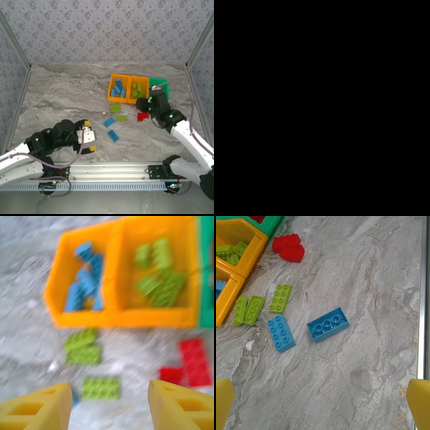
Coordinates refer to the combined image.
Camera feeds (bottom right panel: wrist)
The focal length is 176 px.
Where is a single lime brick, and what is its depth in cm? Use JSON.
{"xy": [280, 297], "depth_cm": 35.0}
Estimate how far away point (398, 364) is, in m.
0.249
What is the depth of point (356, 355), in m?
0.272
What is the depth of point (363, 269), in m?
0.329
